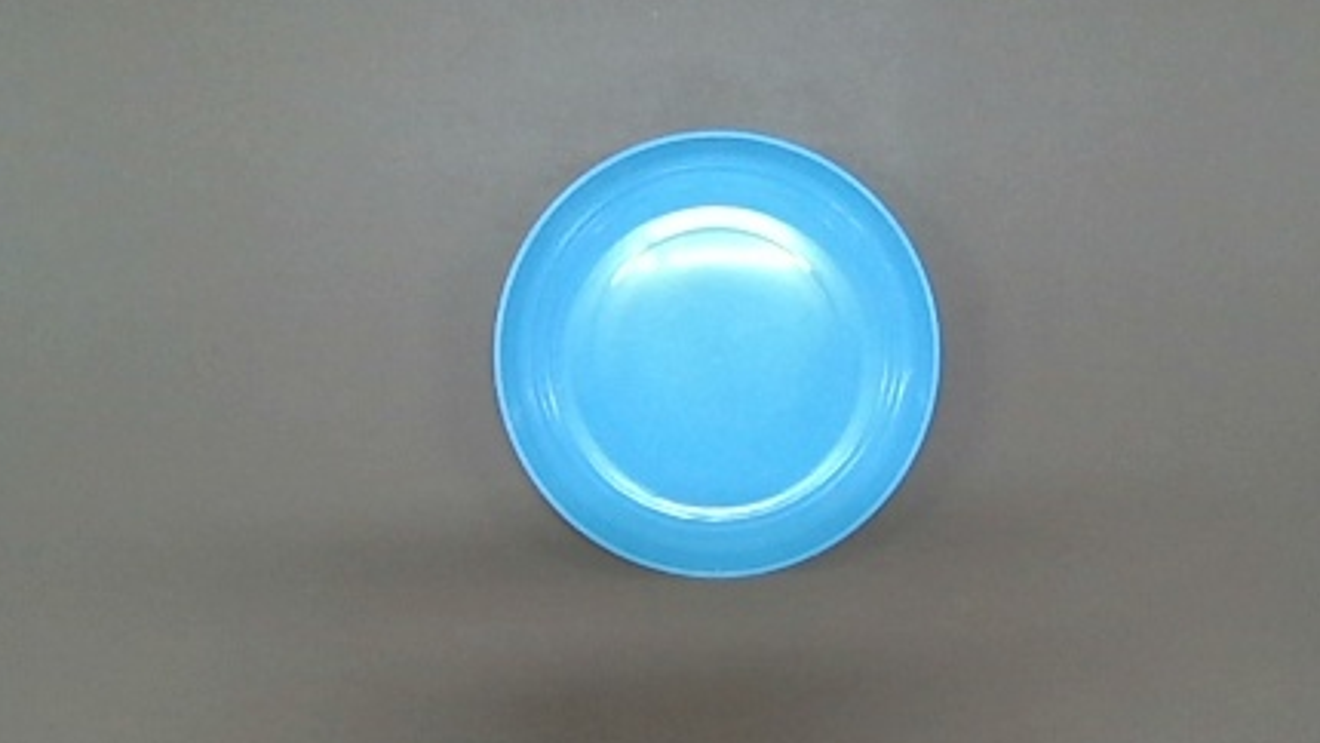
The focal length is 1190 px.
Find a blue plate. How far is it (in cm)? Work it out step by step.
Pixel: (716, 357)
Endpoints: (492, 356), (940, 356)
Size in the image = 940 - 492 = 448 px
True size ~ 19.9 cm
Distance from the camera = focal length * true size / size in the image = 1190 * 19.9 / 448 = 52.9 cm
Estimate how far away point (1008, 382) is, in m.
0.554
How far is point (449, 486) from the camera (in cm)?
55.7
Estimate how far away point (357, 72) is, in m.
0.528
